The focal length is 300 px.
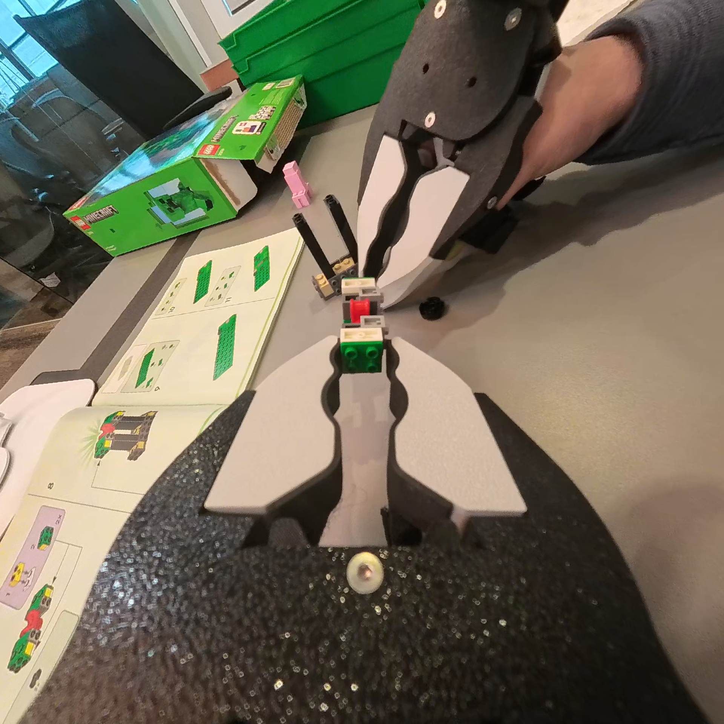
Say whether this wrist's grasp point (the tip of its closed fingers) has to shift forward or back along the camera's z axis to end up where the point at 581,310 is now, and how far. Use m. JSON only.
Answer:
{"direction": "forward", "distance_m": 0.019}

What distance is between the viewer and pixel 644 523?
111 millimetres

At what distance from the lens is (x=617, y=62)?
5.66 inches

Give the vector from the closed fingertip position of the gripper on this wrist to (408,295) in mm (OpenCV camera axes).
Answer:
(33, -38, 70)

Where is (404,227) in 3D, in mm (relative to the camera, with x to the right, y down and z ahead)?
(28, -90, 203)

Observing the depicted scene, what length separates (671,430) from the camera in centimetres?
12.2

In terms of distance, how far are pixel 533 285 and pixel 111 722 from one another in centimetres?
21.7

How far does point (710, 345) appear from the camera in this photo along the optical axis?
133 millimetres

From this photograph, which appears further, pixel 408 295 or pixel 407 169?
pixel 408 295

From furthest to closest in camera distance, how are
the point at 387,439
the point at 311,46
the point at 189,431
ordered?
the point at 311,46 → the point at 189,431 → the point at 387,439

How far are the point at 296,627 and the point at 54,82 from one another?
444.2 cm

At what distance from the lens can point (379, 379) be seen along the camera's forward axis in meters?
0.185

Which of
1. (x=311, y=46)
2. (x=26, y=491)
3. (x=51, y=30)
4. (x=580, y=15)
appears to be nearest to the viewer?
(x=26, y=491)

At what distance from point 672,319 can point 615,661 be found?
165mm

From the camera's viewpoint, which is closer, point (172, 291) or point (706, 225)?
point (706, 225)

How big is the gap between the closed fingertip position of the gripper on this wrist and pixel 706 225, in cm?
19.7

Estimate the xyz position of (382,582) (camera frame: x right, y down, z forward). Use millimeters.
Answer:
(3, 36, 49)

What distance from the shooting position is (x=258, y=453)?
0.244 feet

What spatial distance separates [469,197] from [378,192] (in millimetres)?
63

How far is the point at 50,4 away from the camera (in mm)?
3198

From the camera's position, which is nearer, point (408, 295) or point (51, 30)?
point (408, 295)

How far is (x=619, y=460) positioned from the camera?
0.403 ft

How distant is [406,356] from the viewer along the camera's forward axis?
11.2 cm

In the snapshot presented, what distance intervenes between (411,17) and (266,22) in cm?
19.1

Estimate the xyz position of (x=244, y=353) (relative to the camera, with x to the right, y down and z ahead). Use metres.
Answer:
(-0.092, -0.007, 0.240)

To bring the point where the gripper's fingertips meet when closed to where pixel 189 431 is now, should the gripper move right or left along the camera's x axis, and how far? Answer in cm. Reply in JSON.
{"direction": "left", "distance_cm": 10.9}

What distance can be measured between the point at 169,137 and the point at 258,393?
57.1 centimetres
